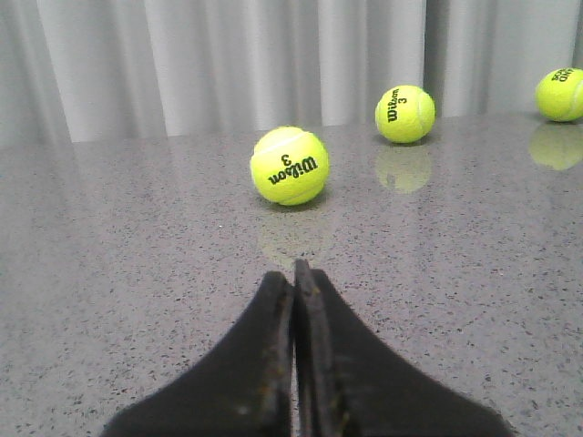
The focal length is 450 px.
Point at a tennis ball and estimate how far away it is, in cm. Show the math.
Position in the image: (290, 166)
Opposite edges: (253, 154), (326, 178)
Span in pixels = √((326 - 253)² + (178 - 154)²) = 77 px
Real span ≈ 6.4 cm
Distance from the camera = focal length × real span / span in pixels = 450 × 6.4 / 77 = 37.4 cm
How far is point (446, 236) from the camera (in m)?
0.317
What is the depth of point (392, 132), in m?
0.515
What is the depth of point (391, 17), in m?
0.605
